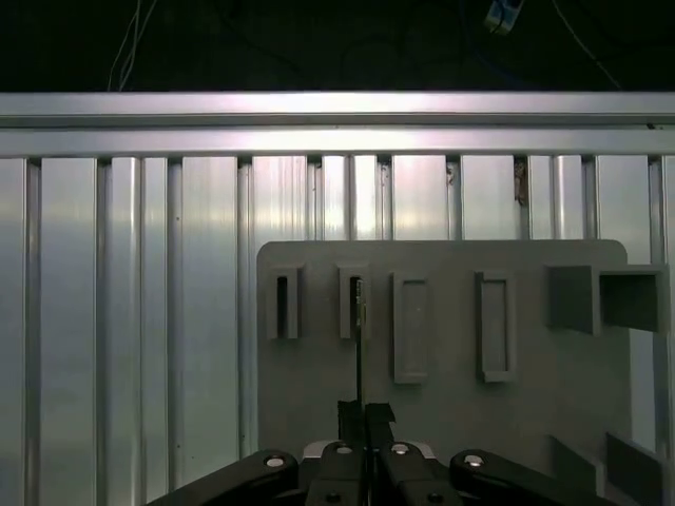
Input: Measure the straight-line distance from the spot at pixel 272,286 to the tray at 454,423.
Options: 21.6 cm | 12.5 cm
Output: 12.5 cm
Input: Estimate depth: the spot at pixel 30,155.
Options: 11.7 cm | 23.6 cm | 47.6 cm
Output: 23.6 cm
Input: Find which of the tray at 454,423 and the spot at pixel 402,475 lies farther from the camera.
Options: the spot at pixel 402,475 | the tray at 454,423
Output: the tray at 454,423
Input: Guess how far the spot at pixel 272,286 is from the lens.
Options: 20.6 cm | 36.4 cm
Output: 20.6 cm
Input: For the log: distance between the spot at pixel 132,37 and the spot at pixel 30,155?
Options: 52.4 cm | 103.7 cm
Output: 103.7 cm
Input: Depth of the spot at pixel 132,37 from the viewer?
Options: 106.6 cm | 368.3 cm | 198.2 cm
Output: 106.6 cm
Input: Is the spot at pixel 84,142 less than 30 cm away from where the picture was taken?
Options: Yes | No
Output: Yes
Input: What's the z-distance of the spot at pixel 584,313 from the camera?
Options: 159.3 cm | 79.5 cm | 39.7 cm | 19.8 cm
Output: 19.8 cm
